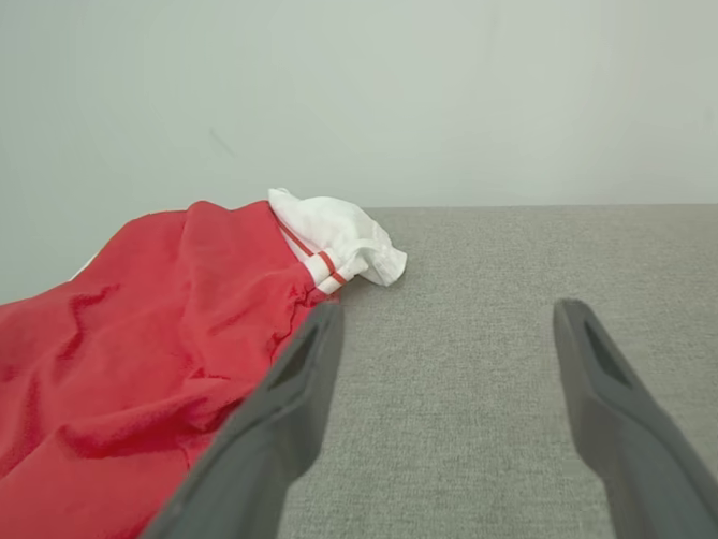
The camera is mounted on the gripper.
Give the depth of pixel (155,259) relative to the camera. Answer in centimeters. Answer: Around 35.0cm.
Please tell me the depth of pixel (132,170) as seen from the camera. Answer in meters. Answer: Looks like 0.705m.
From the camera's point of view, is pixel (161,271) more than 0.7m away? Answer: no
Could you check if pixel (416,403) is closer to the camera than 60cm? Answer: yes
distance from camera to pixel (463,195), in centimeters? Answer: 62.8cm or so.
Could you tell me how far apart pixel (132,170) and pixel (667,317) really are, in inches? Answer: Roughly 25.4in in a straight line.
